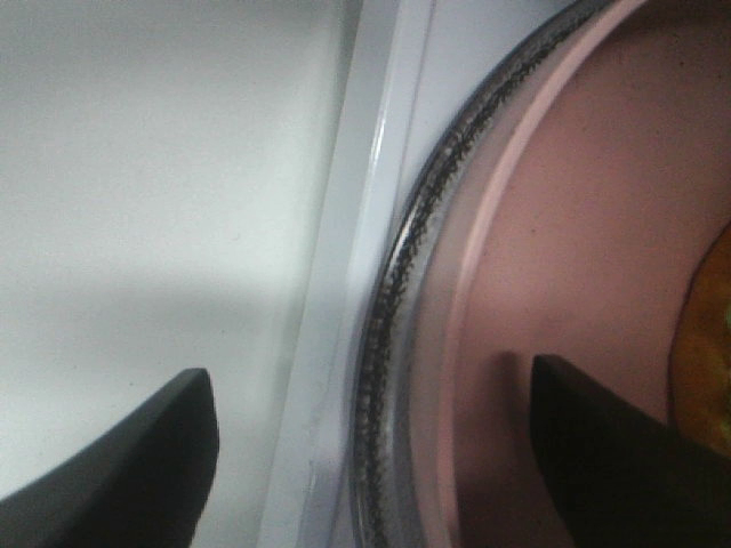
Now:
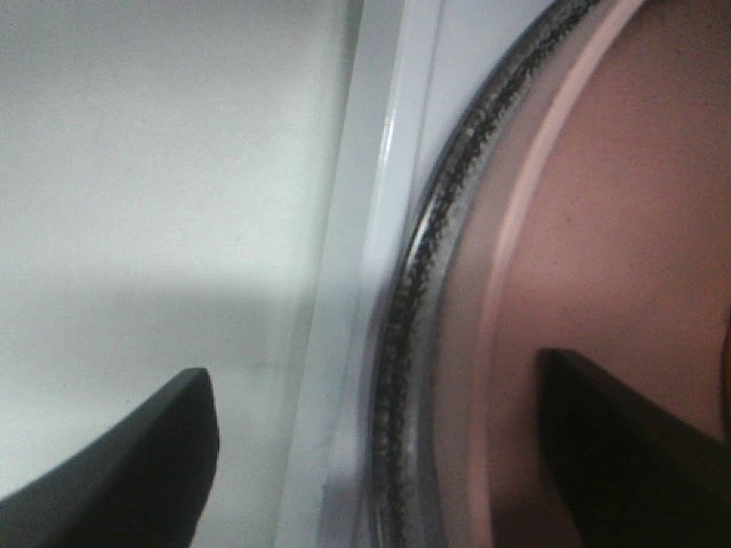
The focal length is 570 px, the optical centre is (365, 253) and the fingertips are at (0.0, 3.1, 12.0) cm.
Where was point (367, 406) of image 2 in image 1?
[351, 390]
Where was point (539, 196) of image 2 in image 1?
[504, 212]
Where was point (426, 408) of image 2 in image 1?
[403, 393]
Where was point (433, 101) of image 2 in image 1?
[417, 121]
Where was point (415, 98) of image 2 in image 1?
[401, 118]
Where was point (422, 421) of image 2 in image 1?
[399, 405]
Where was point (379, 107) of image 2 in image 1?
[370, 124]
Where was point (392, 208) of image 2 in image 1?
[378, 215]
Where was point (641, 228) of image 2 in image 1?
[600, 236]
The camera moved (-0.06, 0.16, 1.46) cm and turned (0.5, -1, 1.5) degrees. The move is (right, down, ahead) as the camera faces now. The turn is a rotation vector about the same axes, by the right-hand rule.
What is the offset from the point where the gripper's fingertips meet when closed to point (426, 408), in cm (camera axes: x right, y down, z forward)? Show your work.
In image 1: (403, 393)
Lens distortion: small
Without the rotation = (403, 393) rotated by (-0.5, 1, -1.5) degrees = (417, 397)
Shift in y = 397 - 408 = -11 px
Pixels from centre = 397 - 253 = 144 px
Depth = (focal length * move down - pixels from centre * move ahead) / shift = (570 * 0.16 - 144 * 1.46) / (-11) = (91.2 - 210.24) / (-11) = -119.04 / (-11) = 10.8 cm
Right of the camera = (x - centre x) * depth / focal length = (426 - 365) * 10.8 / 570 = 1.2 cm
Down from the camera = (y - centre y) * depth / focal length = (408 - 253) * 10.8 / 570 = 2.9 cm
From the fingertips = (right, down, depth) - fingertips = (1.2, 2.9, 10.8) - (0.0, 3.1, 12.0) = (1.2, -0.2, -1.2) cm
Between the fingers? yes
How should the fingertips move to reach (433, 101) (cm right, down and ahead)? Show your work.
In image 1: (417, 121)
Lens distortion: small
Without the rotation = (417, 121) rotated by (-0.5, 1, -1.5) degrees = (424, 125)
Shift in y = 125 - 101 = 24 px
Pixels from centre = 125 - 253 = -128 px
Depth = (focal length * move down - pixels from centre * move ahead) / shift = (570 * 0.16 - (-128) * 1.46) / 24 = (91.2 - (-186.88)) / 24 = 278.08 / 24 = 11.6 cm
Right of the camera = (x - centre x) * depth / focal length = (433 - 365) * 11.6 / 570 = 1.4 cm
Down from the camera = (y - centre y) * depth / focal length = (101 - 253) * 11.6 / 570 = -3.1 cm
From the fingertips = (right, down, depth) - fingertips = (1.4, -3.1, 11.6) - (0.0, 3.1, 12.0) = (1.4, -6.2, -0.4) cm
Between the fingers? no
